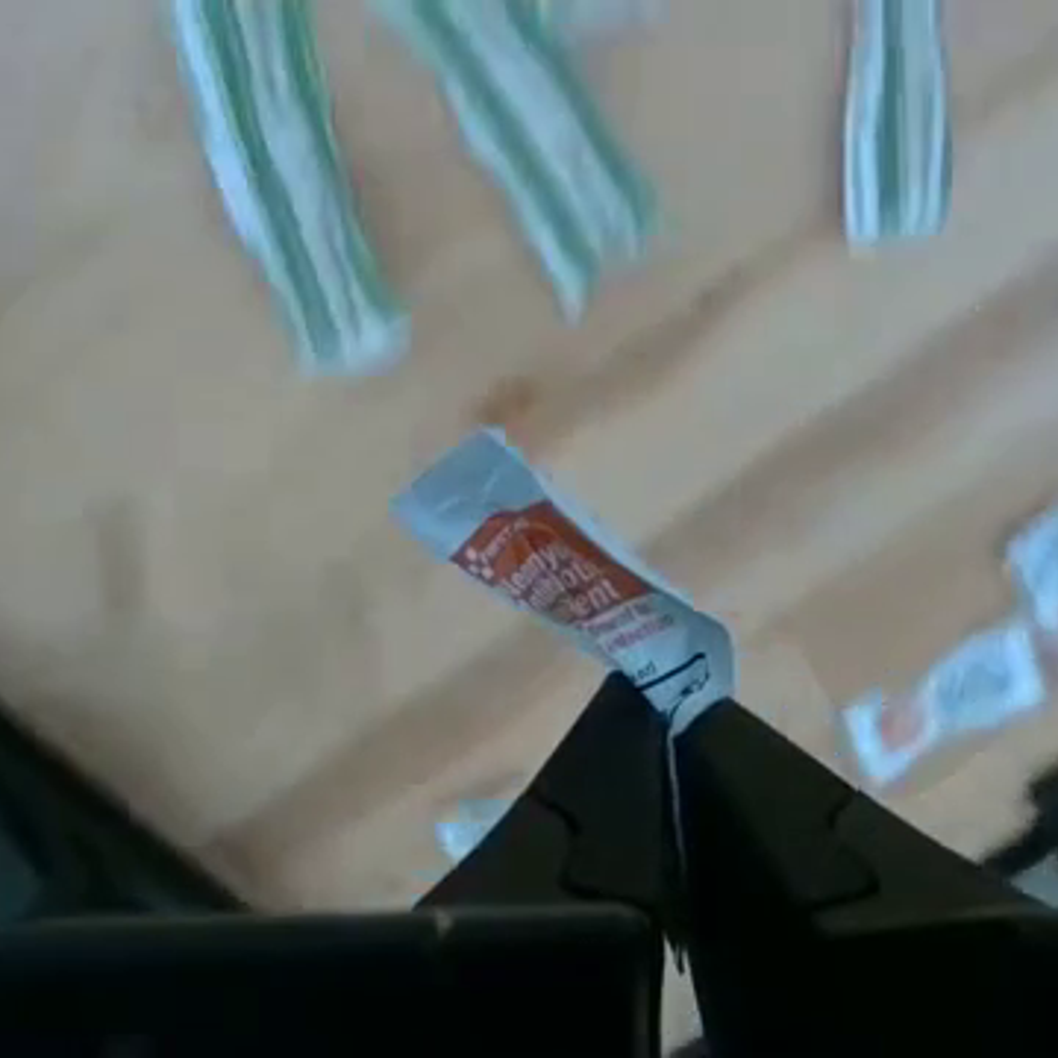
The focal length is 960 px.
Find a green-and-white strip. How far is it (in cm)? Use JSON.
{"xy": [248, 54], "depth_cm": 19.8}
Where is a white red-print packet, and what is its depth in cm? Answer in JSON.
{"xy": [483, 512], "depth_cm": 9.7}
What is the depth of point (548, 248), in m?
0.224
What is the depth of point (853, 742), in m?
0.302
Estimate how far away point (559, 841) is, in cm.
6.7
